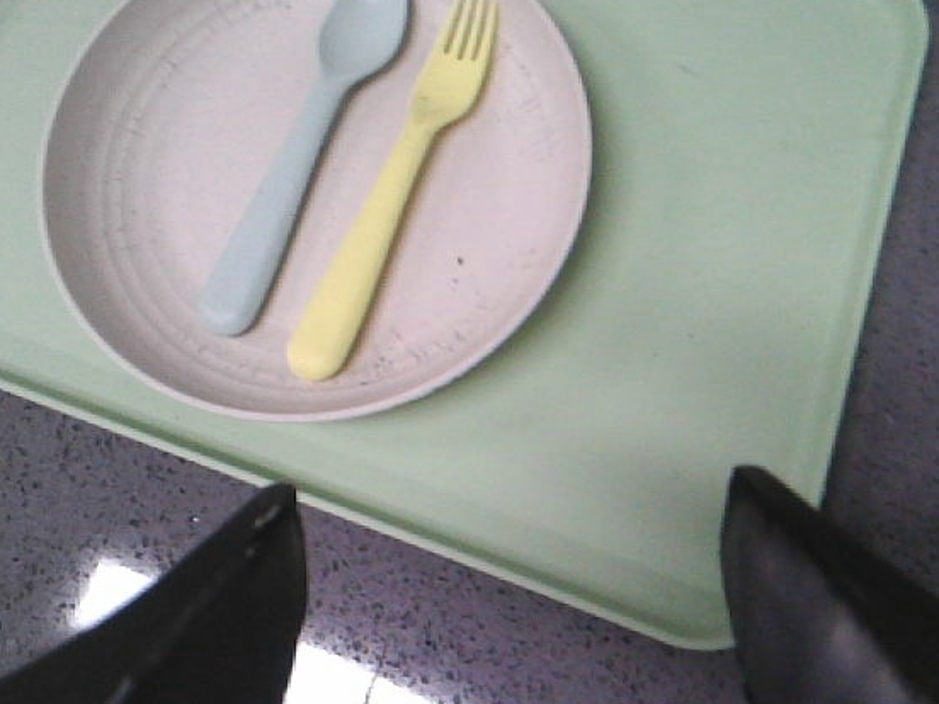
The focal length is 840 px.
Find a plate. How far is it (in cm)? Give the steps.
Location: (182, 96)
Edges: (43, 170), (589, 170)
Apparent span = 589 - 43 = 546 px
Real span ≈ 19.6 cm
Depth = focal length * real span / apparent span = 840 * 19.6 / 546 = 30.2 cm
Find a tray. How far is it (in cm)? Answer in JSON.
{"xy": [749, 56], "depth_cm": 33.1}
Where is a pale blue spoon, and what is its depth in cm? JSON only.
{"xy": [364, 28], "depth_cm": 33.2}
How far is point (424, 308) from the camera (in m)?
0.304
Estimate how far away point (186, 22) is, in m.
0.335
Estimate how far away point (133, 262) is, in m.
0.308
